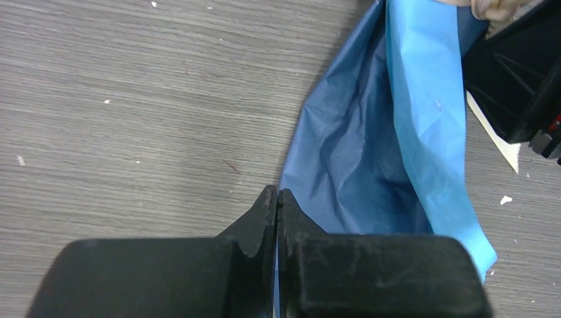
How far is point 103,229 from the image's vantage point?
200 millimetres

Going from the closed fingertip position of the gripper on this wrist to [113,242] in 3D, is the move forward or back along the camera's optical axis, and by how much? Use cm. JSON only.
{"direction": "back", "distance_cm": 11.5}

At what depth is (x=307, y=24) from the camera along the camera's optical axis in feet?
0.666

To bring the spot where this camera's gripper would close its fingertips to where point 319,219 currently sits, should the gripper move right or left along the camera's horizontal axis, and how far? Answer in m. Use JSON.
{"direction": "right", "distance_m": 0.032}

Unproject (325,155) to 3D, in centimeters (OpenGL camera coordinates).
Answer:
(3.4, 0.4, -21.1)

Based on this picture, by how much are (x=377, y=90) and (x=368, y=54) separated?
0.026 meters

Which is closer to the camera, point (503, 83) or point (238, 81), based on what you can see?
point (503, 83)

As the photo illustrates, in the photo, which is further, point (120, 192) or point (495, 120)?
point (120, 192)

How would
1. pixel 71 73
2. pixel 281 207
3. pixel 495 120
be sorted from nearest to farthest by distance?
pixel 281 207
pixel 495 120
pixel 71 73

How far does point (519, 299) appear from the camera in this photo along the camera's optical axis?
24.5 centimetres

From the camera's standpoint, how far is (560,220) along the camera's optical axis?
242mm

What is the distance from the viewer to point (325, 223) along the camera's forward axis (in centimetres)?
21.4

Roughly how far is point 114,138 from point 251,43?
4.54 inches

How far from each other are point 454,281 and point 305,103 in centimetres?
18.3

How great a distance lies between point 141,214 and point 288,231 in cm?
15.5

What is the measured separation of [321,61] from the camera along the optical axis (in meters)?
0.207

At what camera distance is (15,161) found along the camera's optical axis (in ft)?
0.622

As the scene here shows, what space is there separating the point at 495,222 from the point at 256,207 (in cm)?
22.7

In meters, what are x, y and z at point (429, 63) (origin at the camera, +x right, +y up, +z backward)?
(0.083, 0.053, -0.157)

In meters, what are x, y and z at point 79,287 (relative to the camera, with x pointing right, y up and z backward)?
(-0.022, -0.014, -0.031)

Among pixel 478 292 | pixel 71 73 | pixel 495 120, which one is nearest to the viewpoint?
pixel 478 292

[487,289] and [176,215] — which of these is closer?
[176,215]

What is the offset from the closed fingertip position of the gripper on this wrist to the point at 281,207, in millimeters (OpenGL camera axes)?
(3, 0, 36)

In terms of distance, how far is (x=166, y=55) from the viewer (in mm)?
194

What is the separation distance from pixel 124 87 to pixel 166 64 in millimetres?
32

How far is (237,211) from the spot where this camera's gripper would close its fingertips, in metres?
0.070

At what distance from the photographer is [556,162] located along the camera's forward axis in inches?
9.30
